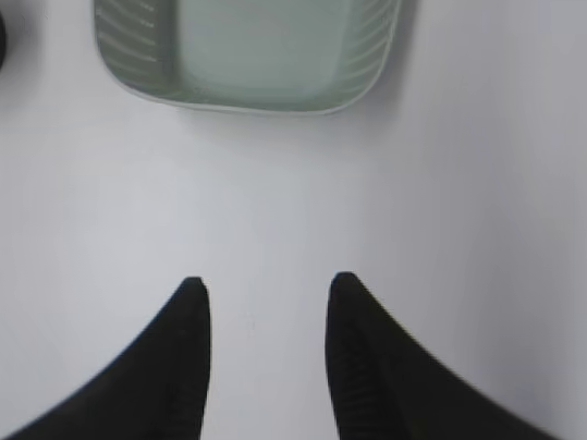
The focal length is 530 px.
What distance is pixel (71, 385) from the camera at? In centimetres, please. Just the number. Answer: 35.8
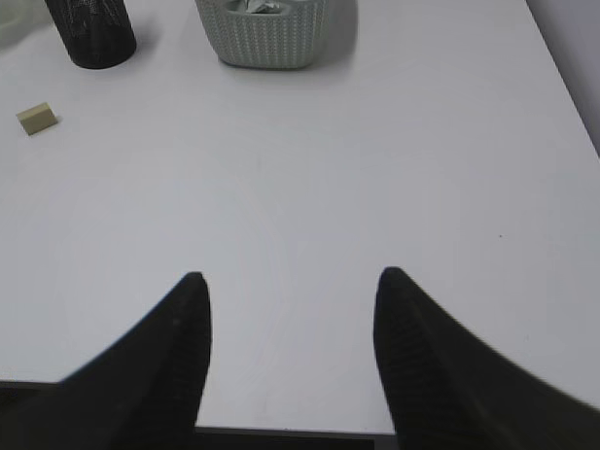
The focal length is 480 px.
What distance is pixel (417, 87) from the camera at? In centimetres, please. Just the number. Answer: 50.2
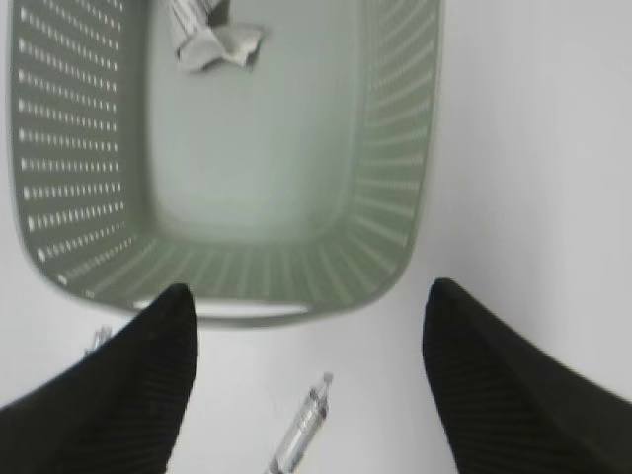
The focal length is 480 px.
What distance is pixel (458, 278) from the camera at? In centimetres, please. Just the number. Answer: 28.0
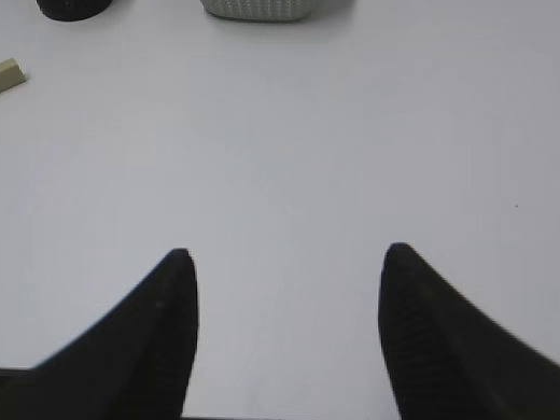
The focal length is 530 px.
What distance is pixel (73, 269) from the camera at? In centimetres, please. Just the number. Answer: 37.1
